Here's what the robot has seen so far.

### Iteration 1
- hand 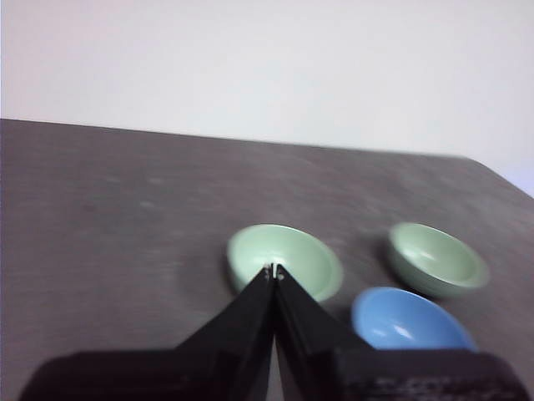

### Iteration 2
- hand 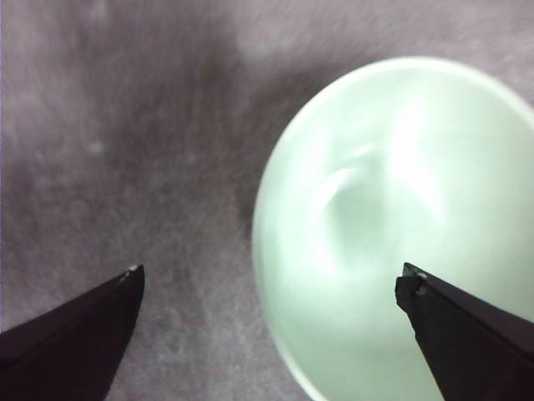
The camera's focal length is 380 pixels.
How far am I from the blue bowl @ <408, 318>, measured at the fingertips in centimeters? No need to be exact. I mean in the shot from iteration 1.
approximately 40 cm

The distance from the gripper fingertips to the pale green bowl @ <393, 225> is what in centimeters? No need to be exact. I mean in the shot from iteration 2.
approximately 9 cm

